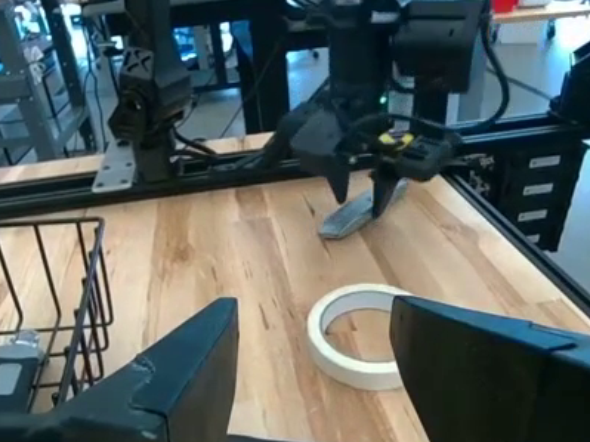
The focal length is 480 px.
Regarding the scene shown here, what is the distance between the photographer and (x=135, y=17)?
20.24 inches

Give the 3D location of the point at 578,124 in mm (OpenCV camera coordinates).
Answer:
(398, -135, 684)

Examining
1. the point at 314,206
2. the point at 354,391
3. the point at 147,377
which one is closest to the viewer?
the point at 147,377

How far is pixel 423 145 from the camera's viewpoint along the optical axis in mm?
445

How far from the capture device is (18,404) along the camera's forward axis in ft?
0.93

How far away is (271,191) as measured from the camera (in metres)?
0.62

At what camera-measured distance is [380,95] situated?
1.481 ft

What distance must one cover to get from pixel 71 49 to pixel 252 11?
5.492ft

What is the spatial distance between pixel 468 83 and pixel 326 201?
0.23 meters

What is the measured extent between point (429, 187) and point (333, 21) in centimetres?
26.2

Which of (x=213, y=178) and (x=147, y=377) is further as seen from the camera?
(x=213, y=178)

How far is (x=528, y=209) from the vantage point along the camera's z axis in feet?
2.35

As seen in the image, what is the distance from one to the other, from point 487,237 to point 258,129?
2.684 feet

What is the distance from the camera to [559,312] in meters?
0.40

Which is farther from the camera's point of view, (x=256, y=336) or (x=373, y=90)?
(x=373, y=90)

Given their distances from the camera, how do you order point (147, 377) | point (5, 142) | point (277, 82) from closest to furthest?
point (147, 377) → point (277, 82) → point (5, 142)

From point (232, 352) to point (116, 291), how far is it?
398mm

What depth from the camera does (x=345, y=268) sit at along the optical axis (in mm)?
467

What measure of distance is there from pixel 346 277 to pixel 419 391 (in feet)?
1.19

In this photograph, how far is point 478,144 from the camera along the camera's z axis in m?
0.67

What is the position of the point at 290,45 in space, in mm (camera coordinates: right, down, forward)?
(-11, -408, 1124)

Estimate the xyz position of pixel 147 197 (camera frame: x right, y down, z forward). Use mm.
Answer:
(-192, -31, 618)
